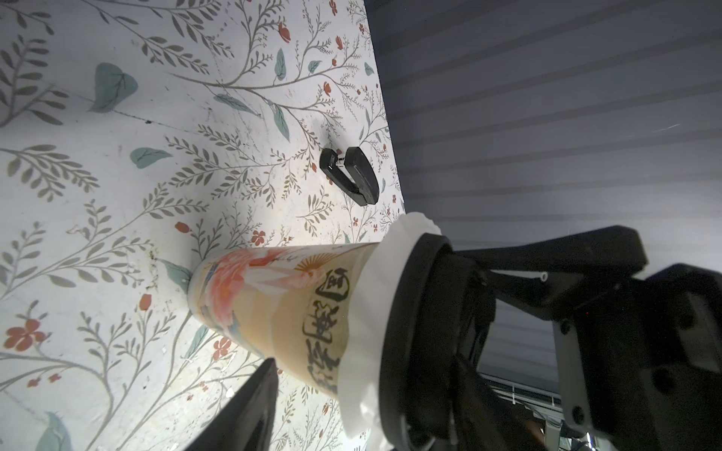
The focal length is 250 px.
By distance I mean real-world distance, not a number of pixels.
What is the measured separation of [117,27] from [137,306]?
0.526 feet

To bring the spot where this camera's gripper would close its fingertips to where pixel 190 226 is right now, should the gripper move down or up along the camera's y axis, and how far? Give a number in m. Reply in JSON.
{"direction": "up", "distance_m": 0.050}

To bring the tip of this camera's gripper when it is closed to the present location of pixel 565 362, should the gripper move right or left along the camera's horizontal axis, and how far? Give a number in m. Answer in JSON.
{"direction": "right", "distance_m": 0.106}

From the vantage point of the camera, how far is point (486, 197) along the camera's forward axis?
0.51m

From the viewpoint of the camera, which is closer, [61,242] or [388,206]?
[61,242]

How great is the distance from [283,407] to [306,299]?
0.710ft

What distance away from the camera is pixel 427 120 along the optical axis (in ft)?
1.62

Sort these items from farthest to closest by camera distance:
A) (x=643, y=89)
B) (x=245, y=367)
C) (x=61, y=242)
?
1. (x=643, y=89)
2. (x=245, y=367)
3. (x=61, y=242)

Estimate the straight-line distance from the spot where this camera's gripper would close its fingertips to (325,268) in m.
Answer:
0.04

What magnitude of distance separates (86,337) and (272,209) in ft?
0.48

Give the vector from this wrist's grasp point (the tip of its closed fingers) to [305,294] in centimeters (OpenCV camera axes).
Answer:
(-2.4, -2.2, 1.5)

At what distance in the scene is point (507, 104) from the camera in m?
0.42

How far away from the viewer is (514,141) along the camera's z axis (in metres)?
0.44

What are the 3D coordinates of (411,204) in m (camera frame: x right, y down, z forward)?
(0.121, -0.046, 0.592)

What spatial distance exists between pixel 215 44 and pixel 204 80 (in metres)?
0.03

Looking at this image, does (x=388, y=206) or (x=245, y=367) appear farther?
(x=388, y=206)

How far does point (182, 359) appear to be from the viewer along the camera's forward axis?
0.594ft

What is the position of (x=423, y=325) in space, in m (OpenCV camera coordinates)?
(0.020, 0.030, 0.081)

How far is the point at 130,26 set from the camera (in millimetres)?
158

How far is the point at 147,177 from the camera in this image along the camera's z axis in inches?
6.50

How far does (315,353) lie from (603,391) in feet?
0.43

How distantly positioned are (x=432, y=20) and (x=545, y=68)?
7.49 inches

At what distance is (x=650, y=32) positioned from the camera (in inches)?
12.73

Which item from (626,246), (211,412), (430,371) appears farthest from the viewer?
(211,412)

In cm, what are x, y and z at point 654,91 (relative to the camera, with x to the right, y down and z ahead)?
(40.0, -17.1, 34.3)

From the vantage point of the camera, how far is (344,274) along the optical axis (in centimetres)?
10.6

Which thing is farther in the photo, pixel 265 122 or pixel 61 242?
pixel 265 122
